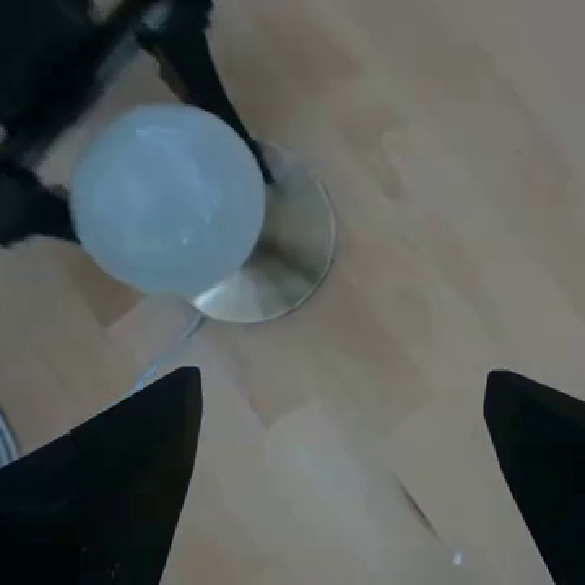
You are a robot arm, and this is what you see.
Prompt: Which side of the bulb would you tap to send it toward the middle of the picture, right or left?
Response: left

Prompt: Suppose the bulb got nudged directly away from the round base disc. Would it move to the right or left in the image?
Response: left

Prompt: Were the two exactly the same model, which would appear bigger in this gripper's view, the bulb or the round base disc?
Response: the bulb

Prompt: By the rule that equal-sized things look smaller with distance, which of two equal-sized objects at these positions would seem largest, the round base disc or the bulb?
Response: the bulb

